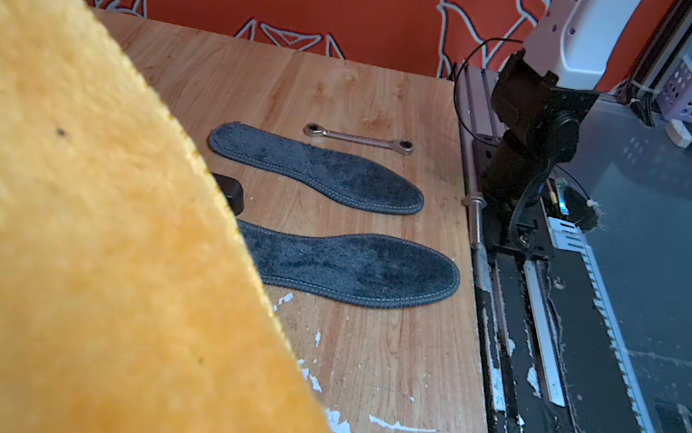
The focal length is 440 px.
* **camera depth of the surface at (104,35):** 6.5cm
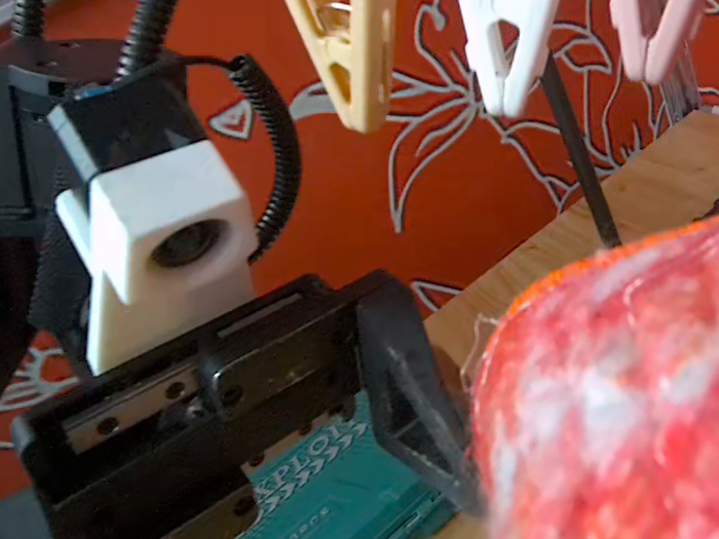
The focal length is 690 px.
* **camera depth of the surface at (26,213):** 28.8cm
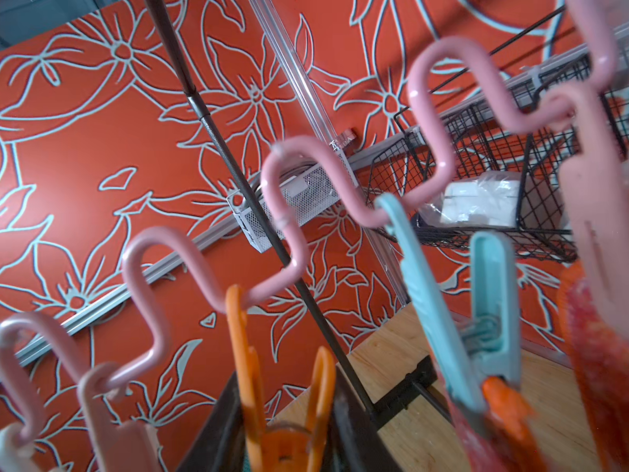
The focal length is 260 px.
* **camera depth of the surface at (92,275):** 52.8cm
